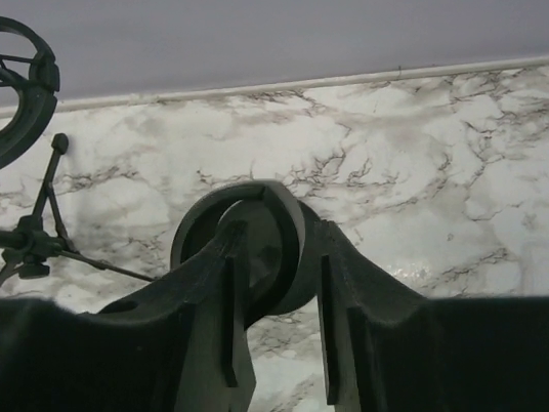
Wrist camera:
How far ahead of the fingertips is the shock-mount stand at pixel x=29, y=246, measured along the gripper's pointing direction?
a: 125 millimeters
b: 83 millimeters
b

Measure the sideways offset of the shock-mount stand at pixel x=29, y=246 from the jaws.
a: left by 210 millimeters
b: right by 210 millimeters
a

